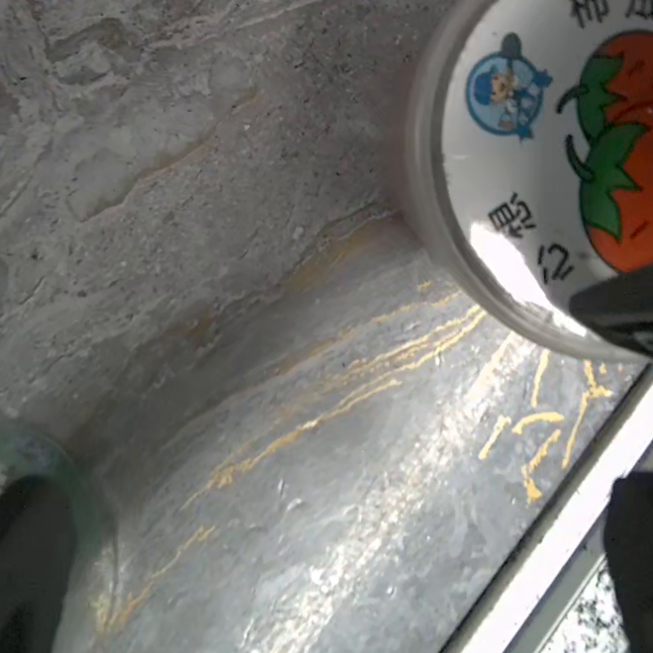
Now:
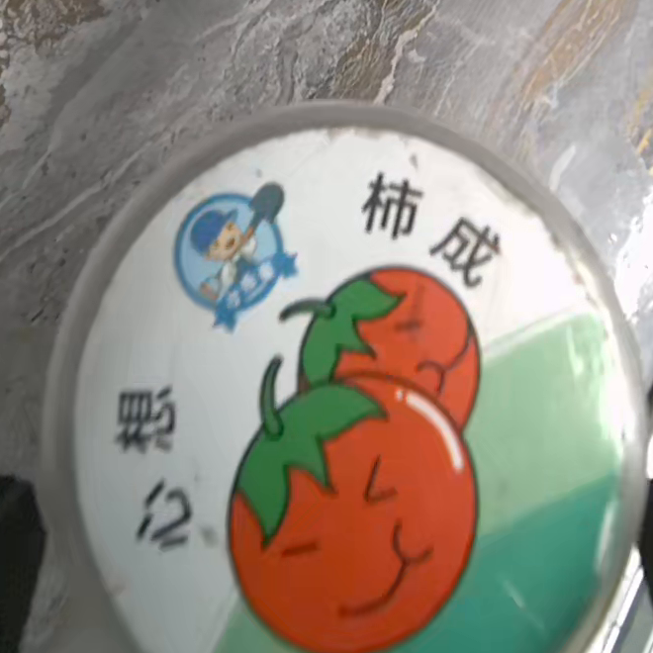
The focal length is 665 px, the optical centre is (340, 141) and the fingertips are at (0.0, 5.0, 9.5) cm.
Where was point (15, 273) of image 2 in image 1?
[285, 29]
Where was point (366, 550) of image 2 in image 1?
out of view
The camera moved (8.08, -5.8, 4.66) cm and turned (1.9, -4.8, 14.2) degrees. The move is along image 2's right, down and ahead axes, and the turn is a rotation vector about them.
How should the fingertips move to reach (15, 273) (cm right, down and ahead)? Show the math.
In image 1: (285, 29)
Lens distortion: small
Corrected for the turn = (285, 29) rotated by (-1.9, 4.8, -14.2) degrees = (318, 62)
Parallax in x = 318 - 15 = 303 px
Pixels from centre = 318 - 340 = -22 px
Depth = (focal length × move right - pixels from centre × move ahead) / parallax = (665 × 8.08 - (-22) × 4.66) / 303 = (5373.2 - (-102.52)) / 303 = 5475.72 / 303 = 18.1 cm
Right of the camera ≈ -8.9 cm
Down from the camera ≈ 3.4 cm
Offset = (right, down, depth) - fingertips = (-8.9, 3.4, 18.1) - (0.0, 5.0, 9.5) = (-8.9, -1.6, 8.6) cm
Between the fingers? no
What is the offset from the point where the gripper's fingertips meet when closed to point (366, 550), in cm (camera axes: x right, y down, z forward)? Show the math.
In image 1: out of view, so can't triangulate
Estimated depth ≈ 8.4 cm
Right of the camera ≈ 0.3 cm
Down from the camera ≈ 4.9 cm
Offset = (right, down, depth) - fingertips = (0.3, 4.9, 8.4) - (0.0, 5.0, 9.5) = (0.3, -0.1, -1.1) cm
Between the fingers? yes
